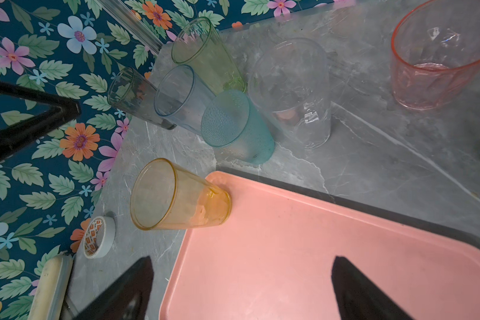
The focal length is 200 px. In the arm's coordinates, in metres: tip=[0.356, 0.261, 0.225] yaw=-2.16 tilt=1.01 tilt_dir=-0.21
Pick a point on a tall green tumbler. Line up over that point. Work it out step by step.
Tall green tumbler: pixel (202, 53)
Where the gripper would land: (319, 258)
Offset right in the picture ≈ -0.097 m
Offset up in the picture ≈ 0.264 m
Picture right, in the arm's axes = (cos(yaw), sin(yaw)) = (cos(-2.16), sin(-2.16)) = (-0.556, -0.831)
Picture up, in the arm's axes = (-sin(yaw), cos(yaw)) = (0.831, -0.556)
Move = offset right × picture right + offset up × picture up = -0.097 × (-0.556, -0.831) + 0.264 × (0.831, -0.556) = (0.273, -0.066) m
New position = tip + move = (0.356, 0.261) + (0.273, -0.066) = (0.629, 0.195) m
Distance to move = √(0.273² + (-0.066)²) = 0.281 m
Lined up before the move (within 0.02 m)? 0.281 ≥ 0.02, so no
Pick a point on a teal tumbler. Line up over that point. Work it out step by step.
Teal tumbler: pixel (234, 127)
Where the gripper would land: (319, 258)
Offset right in the picture ≈ -0.056 m
Offset up in the picture ≈ 0.141 m
Picture right, in the arm's axes = (cos(yaw), sin(yaw)) = (cos(-2.16), sin(-2.16)) = (-0.556, -0.831)
Picture up, in the arm's axes = (-sin(yaw), cos(yaw)) = (0.831, -0.556)
Move = offset right × picture right + offset up × picture up = -0.056 × (-0.556, -0.831) + 0.141 × (0.831, -0.556) = (0.148, -0.032) m
New position = tip + move = (0.356, 0.261) + (0.148, -0.032) = (0.504, 0.229) m
Distance to move = √(0.148² + (-0.032)²) = 0.151 m
Lined up before the move (within 0.02 m)? 0.151 ≥ 0.02, so no
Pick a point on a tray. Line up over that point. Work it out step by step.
Tray: pixel (250, 284)
Where the gripper would land: (319, 258)
Offset right in the picture ≈ -0.102 m
Offset up in the picture ≈ -0.032 m
Picture right, in the arm's axes = (cos(yaw), sin(yaw)) = (cos(-2.16), sin(-2.16)) = (-0.556, -0.831)
Picture up, in the arm's axes = (-sin(yaw), cos(yaw)) = (0.831, -0.556)
Move = offset right × picture right + offset up × picture up = -0.102 × (-0.556, -0.831) + (-0.032) × (0.831, -0.556) = (0.030, 0.103) m
New position = tip + move = (0.356, 0.261) + (0.030, 0.103) = (0.386, 0.364) m
Distance to move = √(0.030² + 0.103²) = 0.107 m
Lined up before the move (within 0.02 m)? 0.107 ≥ 0.02, so no
